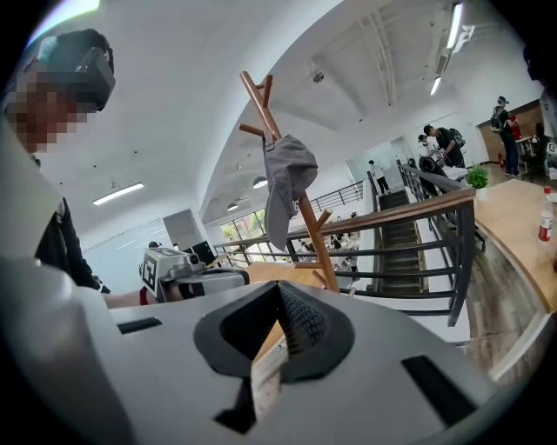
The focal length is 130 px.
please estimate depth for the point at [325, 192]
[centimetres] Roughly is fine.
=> About 580 cm.
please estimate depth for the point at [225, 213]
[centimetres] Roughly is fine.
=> About 545 cm.
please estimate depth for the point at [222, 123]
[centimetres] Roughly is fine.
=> About 103 cm.
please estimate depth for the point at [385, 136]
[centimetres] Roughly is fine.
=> About 339 cm.
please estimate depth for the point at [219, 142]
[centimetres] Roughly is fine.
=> About 117 cm.
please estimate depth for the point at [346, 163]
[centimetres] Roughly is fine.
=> About 479 cm.
